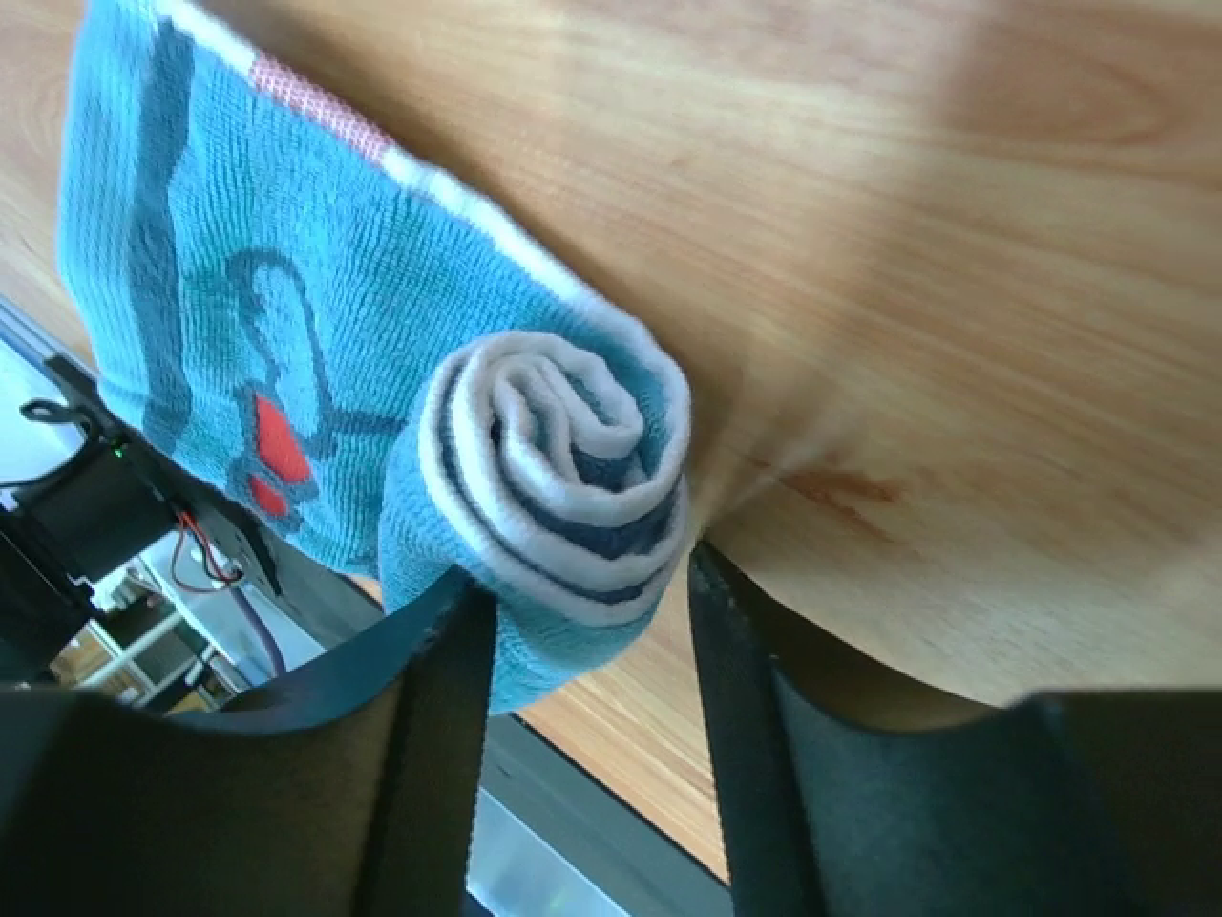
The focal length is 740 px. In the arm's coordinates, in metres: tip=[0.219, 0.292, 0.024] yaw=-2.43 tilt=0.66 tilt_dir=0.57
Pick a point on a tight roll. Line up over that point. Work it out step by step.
Tight roll: at (564, 469)
Spot straight below the gripper: (597, 556)
Offset right in the image ~ 0.004 m
Offset up in the image ~ 0.038 m
Image right, in the arm's axes = (cos(yaw), sin(yaw)) = (cos(-2.43), sin(-2.43)) = (-0.757, -0.653)
Image up, in the arm's axes = (-sin(yaw), cos(yaw)) = (0.653, -0.757)
Move = offset right * image right + offset up * image up = 0.004 * (-0.757, -0.653) + 0.038 * (0.653, -0.757) = (0.022, -0.031) m
Target = tip + move = (0.219, 0.292) + (0.022, -0.031) = (0.241, 0.261) m
Length of the move = sqrt(0.022**2 + (-0.031)**2) = 0.038 m
Lined up to begin with (within 0.02 m)? 0.038 >= 0.02, so no
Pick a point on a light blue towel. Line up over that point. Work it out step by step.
Light blue towel: at (210, 268)
Spot straight below the gripper: (597, 556)
Offset right in the image ~ -0.094 m
Offset up in the image ~ 0.038 m
Image right, in the arm's axes = (cos(yaw), sin(yaw)) = (cos(-2.43), sin(-2.43)) = (-0.757, -0.653)
Image up, in the arm's axes = (-sin(yaw), cos(yaw)) = (0.653, -0.757)
Move = offset right * image right + offset up * image up = -0.094 * (-0.757, -0.653) + 0.038 * (0.653, -0.757) = (0.096, 0.033) m
Target = tip + move = (0.219, 0.292) + (0.096, 0.033) = (0.315, 0.325) m
Length of the move = sqrt(0.096**2 + 0.033**2) = 0.102 m
Lined up to begin with (within 0.02 m)? 0.102 >= 0.02, so no
